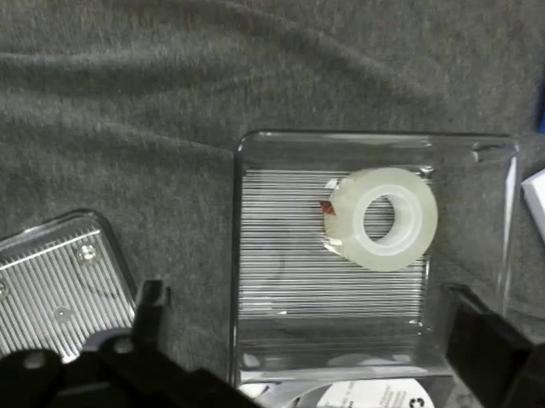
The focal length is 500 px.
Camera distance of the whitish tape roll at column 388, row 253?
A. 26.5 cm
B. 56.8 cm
A

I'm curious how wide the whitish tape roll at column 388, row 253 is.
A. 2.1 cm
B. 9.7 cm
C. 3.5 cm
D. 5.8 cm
D

